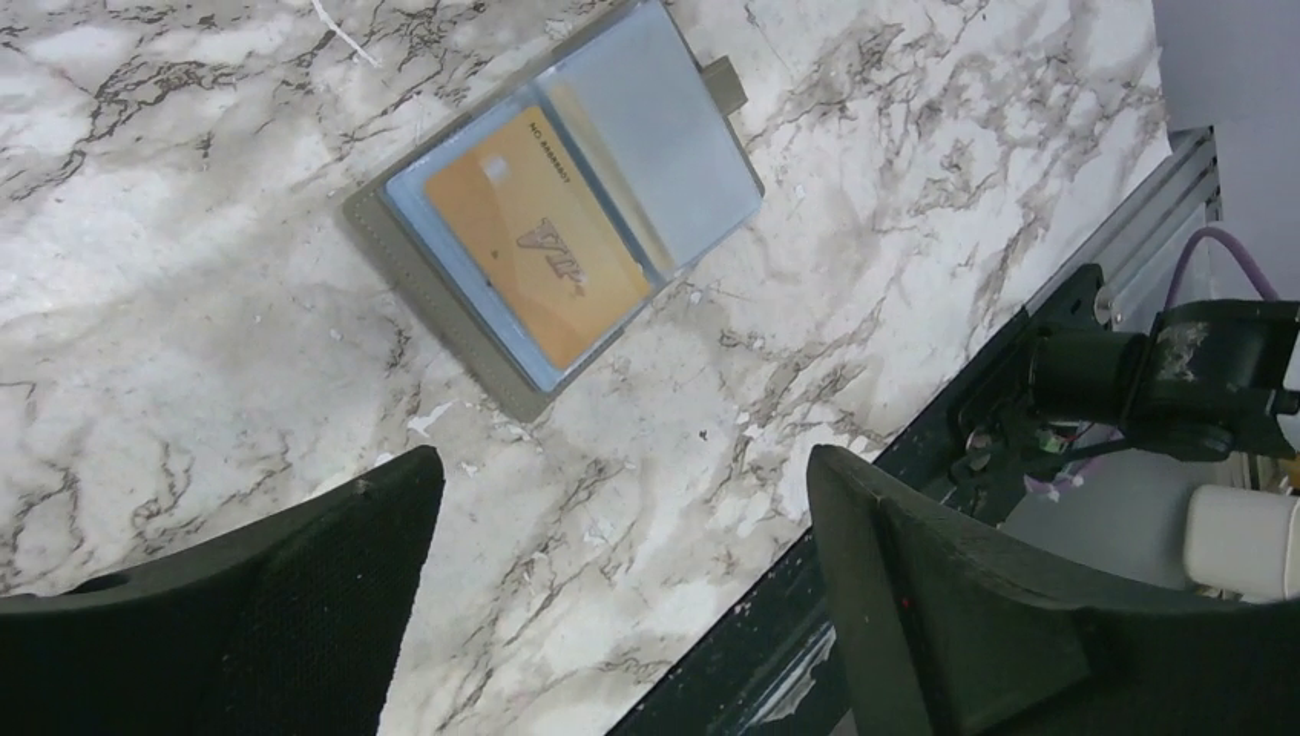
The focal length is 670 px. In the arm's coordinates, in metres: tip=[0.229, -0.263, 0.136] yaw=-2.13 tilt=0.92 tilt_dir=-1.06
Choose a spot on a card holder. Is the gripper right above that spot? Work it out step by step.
Card holder: pixel (667, 131)
Spot straight below the gripper: (458, 395)
Gap right in the image ≈ 0.083 m
Gap up in the image ≈ 0.105 m
Image right, in the arm's axes = (cos(yaw), sin(yaw)) = (cos(-2.13), sin(-2.13)) = (-0.531, -0.848)
Image up, in the arm's axes = (-sin(yaw), cos(yaw)) = (0.848, -0.531)
Move = gap right × image right + gap up × image up = 0.083 × (-0.531, -0.848) + 0.105 × (0.848, -0.531) = (0.045, -0.126) m
New position = tip + move = (0.229, -0.263) + (0.045, -0.126) = (0.274, -0.389) m
Length of the move = √(0.045² + (-0.126)²) = 0.134 m
Lined up (within 0.02 m)? 0.134 ≥ 0.02, so no
